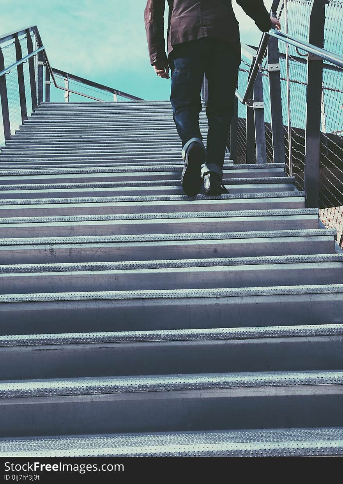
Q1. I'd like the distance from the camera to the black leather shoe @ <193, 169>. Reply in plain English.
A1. Roughly 335 centimetres.

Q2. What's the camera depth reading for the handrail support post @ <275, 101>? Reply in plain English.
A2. Roughly 432 centimetres.

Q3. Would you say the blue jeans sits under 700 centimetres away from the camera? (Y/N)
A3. Y

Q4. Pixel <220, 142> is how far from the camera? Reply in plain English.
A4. Pixel <220, 142> sits about 355 centimetres away.

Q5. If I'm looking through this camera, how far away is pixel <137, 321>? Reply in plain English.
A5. 271 centimetres, roughly.

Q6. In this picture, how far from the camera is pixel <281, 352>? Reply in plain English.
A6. It's 254 centimetres away.

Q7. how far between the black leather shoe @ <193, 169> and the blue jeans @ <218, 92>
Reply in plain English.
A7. Around 52 centimetres, point to point.

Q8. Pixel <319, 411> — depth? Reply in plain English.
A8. Maybe 237 centimetres.

